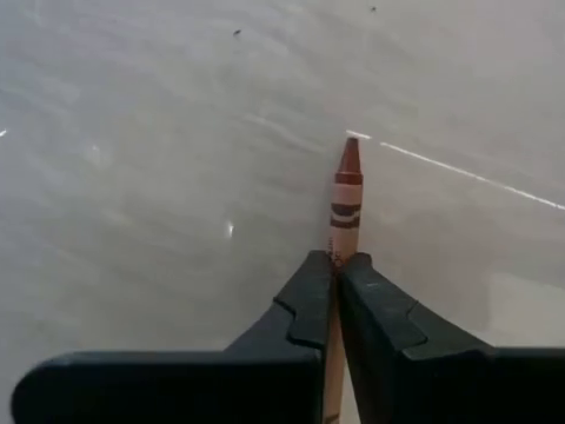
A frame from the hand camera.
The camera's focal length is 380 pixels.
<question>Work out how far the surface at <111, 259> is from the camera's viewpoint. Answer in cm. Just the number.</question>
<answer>11.5</answer>
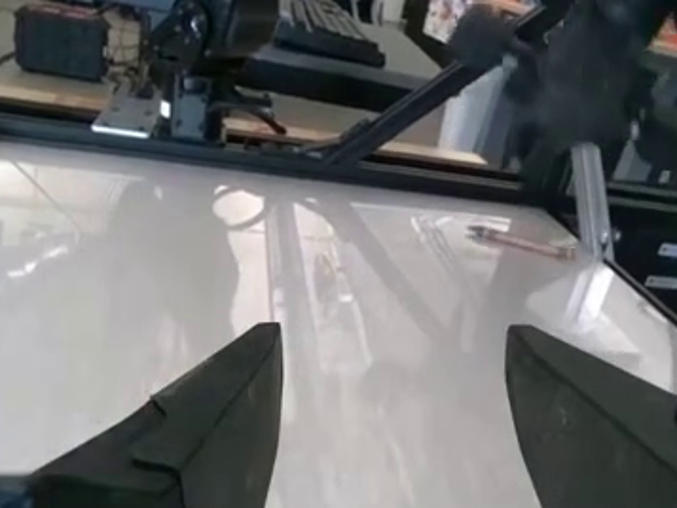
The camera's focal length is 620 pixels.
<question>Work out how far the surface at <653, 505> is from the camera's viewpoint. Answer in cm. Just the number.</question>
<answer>6.5</answer>
